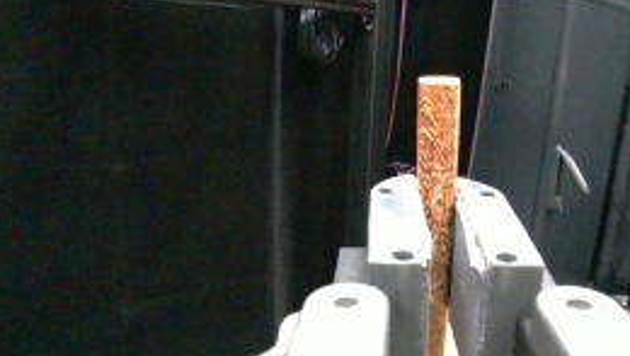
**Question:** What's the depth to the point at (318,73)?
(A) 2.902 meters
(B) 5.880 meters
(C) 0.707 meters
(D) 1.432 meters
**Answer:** (D) 1.432 meters

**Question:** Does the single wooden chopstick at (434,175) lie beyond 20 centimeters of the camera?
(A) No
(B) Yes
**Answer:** (A) No

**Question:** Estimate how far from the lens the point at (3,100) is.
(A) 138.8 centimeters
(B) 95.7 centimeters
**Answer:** (B) 95.7 centimeters

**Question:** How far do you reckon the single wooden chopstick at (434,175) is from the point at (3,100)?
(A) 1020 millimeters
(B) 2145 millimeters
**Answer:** (A) 1020 millimeters

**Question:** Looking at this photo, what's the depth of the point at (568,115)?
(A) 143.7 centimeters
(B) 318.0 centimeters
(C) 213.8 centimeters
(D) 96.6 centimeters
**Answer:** (A) 143.7 centimeters

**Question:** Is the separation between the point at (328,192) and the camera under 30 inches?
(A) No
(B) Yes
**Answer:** (A) No

